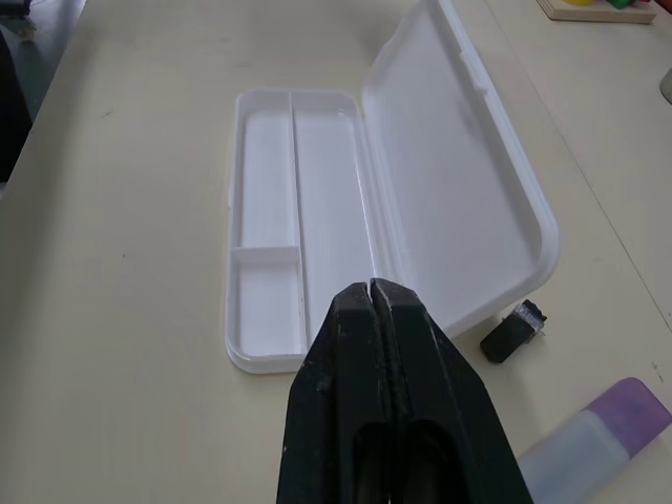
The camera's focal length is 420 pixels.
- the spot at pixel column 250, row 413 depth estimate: 19.0 centimetres
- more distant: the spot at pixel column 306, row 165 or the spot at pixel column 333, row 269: the spot at pixel column 306, row 165
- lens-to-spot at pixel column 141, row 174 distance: 25.4 centimetres
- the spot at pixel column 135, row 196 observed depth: 24.5 centimetres
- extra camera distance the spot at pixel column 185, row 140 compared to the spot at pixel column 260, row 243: 3.7 centimetres
